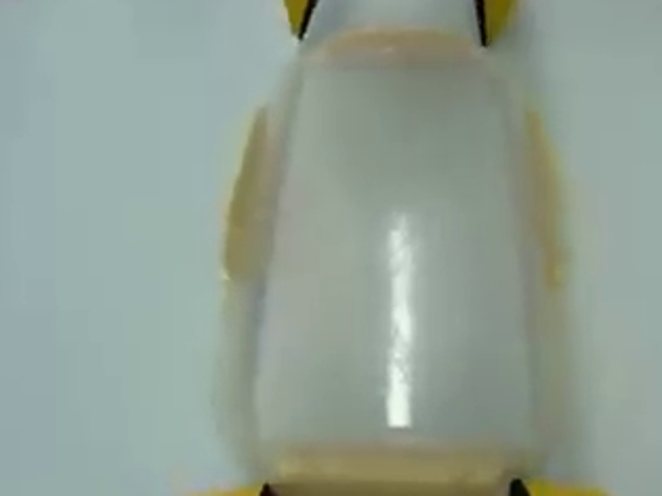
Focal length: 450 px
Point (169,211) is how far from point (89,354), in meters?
0.07 m
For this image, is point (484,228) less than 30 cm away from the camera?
yep
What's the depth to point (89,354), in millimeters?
155 mm
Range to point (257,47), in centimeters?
22 cm
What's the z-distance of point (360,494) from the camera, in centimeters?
12 cm
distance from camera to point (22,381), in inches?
6 in
